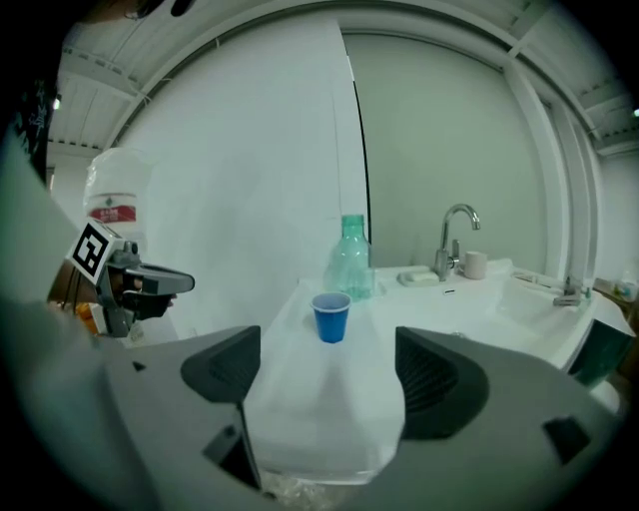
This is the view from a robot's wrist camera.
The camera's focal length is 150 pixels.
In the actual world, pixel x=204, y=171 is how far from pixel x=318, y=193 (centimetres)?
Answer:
60.8 cm.
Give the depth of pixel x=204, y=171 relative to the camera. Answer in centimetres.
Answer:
58.4 cm.
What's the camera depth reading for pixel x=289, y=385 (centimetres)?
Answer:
15.8 cm.
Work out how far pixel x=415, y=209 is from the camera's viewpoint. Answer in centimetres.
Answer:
63.0 cm.
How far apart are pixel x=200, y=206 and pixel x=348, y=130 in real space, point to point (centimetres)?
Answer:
76.1 cm.
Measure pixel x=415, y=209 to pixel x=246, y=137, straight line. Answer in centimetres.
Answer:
84.7 cm.
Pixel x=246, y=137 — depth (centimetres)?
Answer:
53.2 cm.
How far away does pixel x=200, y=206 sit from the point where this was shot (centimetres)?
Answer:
61.2 cm.
